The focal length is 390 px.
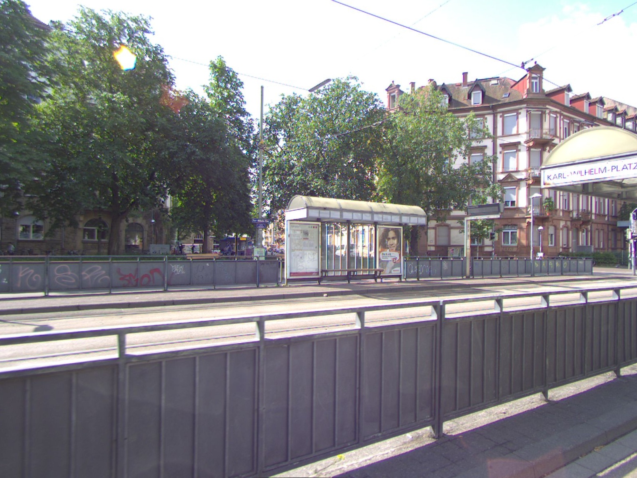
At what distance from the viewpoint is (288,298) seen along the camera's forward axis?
10552 millimetres

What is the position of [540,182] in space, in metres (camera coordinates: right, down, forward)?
(3.36, -0.82, 6.11)

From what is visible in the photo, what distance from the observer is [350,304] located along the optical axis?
9540mm

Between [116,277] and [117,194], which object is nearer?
[116,277]

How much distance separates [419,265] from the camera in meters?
16.7

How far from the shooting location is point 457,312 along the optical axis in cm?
881

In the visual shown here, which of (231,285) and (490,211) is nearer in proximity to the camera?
(231,285)

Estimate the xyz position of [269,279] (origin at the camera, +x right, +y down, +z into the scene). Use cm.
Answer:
(-162, 126, 1274)

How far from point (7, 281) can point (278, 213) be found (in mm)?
19388

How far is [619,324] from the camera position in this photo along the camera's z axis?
4616mm

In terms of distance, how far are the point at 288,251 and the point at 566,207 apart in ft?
134

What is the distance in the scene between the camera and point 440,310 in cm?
902

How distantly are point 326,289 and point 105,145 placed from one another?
13611mm

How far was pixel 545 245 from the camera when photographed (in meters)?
40.8

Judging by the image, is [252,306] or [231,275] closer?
[252,306]

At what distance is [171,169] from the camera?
72.3ft

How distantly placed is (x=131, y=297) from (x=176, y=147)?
459 inches

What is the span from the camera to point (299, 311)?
8.56 meters

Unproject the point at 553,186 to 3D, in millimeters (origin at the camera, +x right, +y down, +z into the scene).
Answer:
(3716, -801, 6365)

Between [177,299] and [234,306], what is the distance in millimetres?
1524

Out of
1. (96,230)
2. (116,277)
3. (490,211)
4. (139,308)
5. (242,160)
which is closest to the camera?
(139,308)

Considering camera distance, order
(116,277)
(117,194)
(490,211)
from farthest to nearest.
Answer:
(117,194)
(490,211)
(116,277)

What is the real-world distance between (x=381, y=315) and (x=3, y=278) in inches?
349
